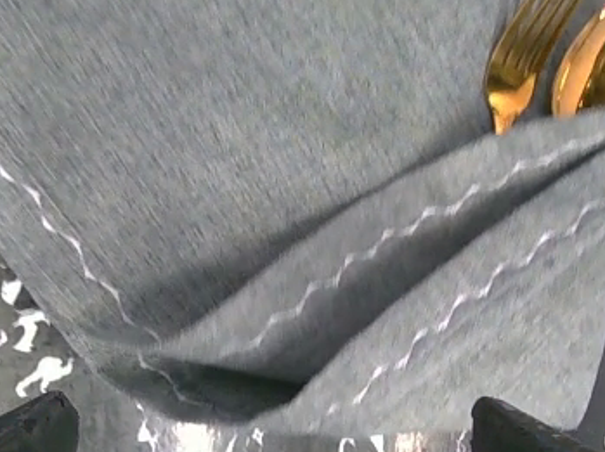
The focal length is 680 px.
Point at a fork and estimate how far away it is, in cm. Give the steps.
Pixel: (520, 54)
Edges: (506, 28), (549, 50)
Span in pixels = sqrt((549 - 506)^2 + (50 - 28)^2) = 48 px
True span: about 2.2 cm
Depth = focal length * true span / span in pixels = 680 * 2.2 / 48 = 31.2 cm
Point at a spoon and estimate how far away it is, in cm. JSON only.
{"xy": [602, 63], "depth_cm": 29.3}
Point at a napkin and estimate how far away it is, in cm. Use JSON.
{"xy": [205, 111], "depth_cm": 25.9}
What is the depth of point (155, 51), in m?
0.248
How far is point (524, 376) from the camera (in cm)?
33.8
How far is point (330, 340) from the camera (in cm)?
30.2
